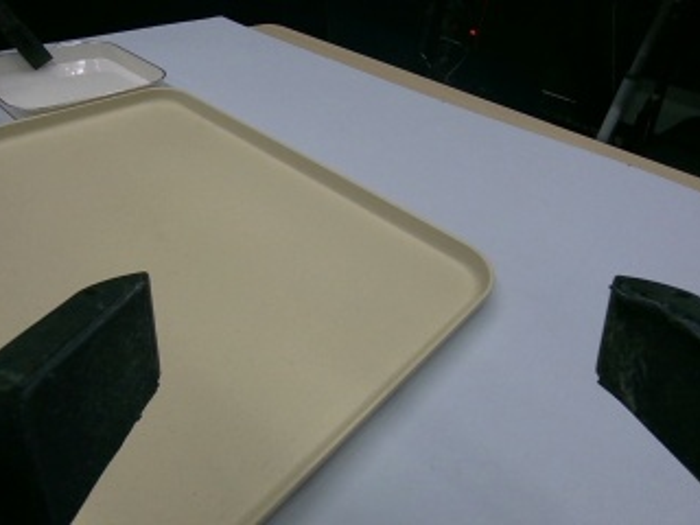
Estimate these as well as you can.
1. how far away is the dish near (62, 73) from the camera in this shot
0.503m
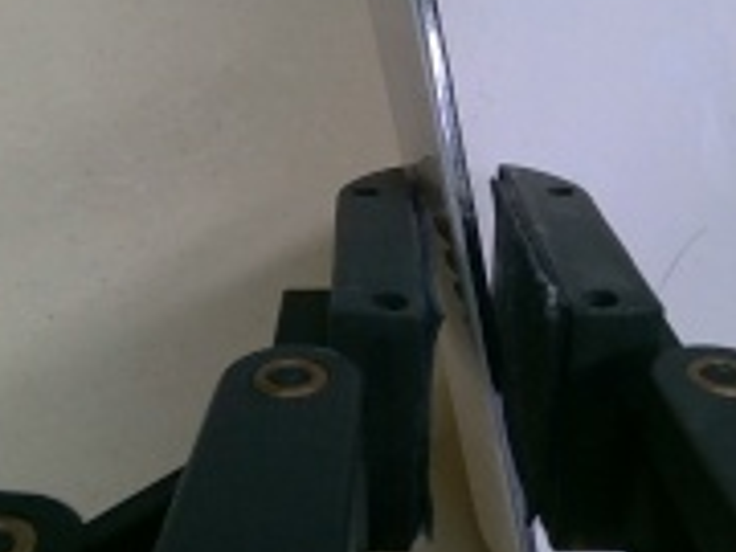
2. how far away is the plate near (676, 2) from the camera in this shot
0.135m
